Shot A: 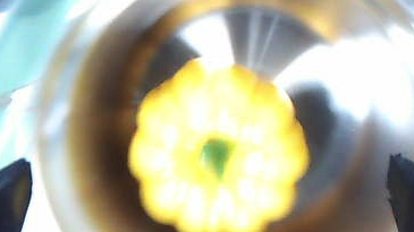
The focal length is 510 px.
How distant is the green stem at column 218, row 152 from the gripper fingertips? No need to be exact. The fingertips are 10 cm from the green stem at column 218, row 152.
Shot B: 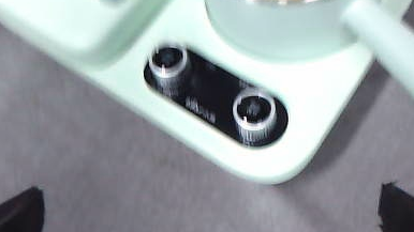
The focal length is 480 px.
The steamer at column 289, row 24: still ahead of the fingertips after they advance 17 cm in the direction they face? yep
